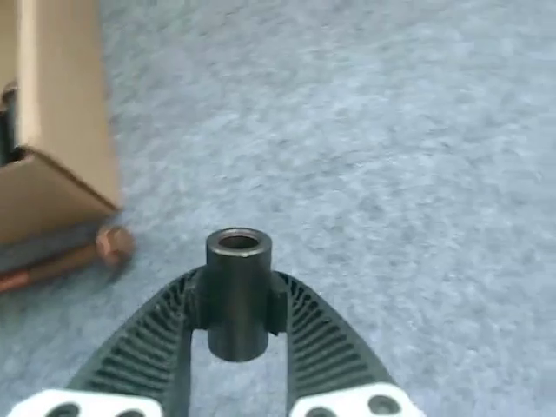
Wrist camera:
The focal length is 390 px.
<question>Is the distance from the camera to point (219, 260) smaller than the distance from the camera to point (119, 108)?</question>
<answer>Yes</answer>
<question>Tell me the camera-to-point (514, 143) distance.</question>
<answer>7.3 inches</answer>
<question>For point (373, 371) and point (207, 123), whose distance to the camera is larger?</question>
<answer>Point (207, 123)</answer>
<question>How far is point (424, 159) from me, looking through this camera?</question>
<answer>7.4 inches</answer>
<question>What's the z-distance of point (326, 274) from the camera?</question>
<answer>6.8 inches</answer>
